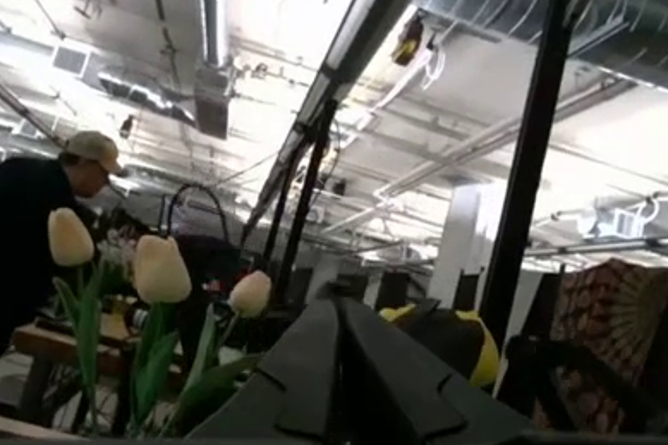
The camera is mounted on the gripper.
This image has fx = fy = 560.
**Would pulling the leaf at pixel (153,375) to the right bring it closer to the centre of the photo?**
yes

**If the gripper is at the image centre, which way, right or left, must it move in the image to reach the leaf?**
left

